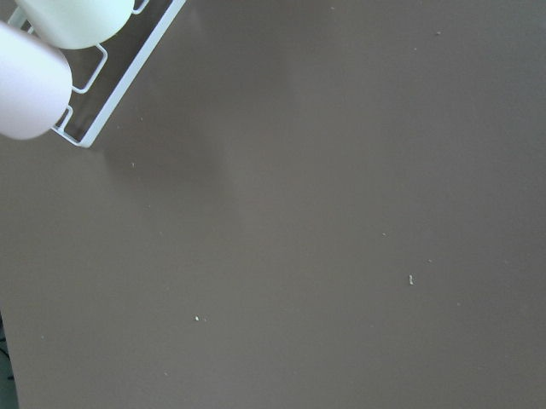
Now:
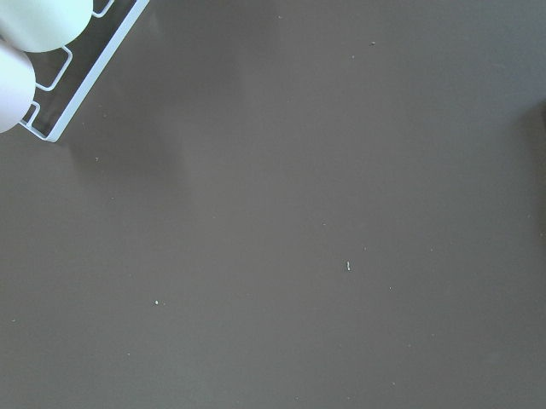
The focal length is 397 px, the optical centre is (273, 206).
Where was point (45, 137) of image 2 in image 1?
[78, 142]
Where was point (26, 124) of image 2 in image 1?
[58, 130]
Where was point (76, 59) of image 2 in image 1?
[111, 59]
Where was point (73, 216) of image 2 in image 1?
[108, 226]
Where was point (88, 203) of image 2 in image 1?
[123, 212]
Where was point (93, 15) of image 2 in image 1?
[132, 13]
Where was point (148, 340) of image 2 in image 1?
[188, 361]
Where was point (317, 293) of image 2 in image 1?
[375, 310]
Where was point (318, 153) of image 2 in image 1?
[374, 156]
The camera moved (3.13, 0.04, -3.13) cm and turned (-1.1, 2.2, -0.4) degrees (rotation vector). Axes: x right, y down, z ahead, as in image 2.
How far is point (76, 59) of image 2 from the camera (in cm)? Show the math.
In image 1: (111, 59)
Lens distortion: small
With the camera's turn undone = (111, 59) rotated by (1.1, -2.2, 0.4) degrees = (93, 47)
Shift in x = 93 - 76 = 17 px
Pixels from centre = 93 - 273 = -180 px
Depth = (focal length * move right - pixels from centre * move ahead) / shift = (397 * 3.13 - (-180) * (-3.13)) / 17 = (1242.61 - 563.4) / 17 = 679.21 / 17 = 40.0 cm
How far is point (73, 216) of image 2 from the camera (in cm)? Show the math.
In image 1: (108, 226)
Lens distortion: small
With the camera's turn undone = (108, 226) rotated by (1.1, -2.2, 0.4) degrees = (90, 217)
Shift in x = 90 - 73 = 17 px
Pixels from centre = 90 - 273 = -183 px
Depth = (focal length * move right - pixels from centre * move ahead) / shift = (397 * 3.13 - (-183) * (-3.13)) / 17 = (1242.61 - 572.79) / 17 = 669.82 / 17 = 39.4 cm
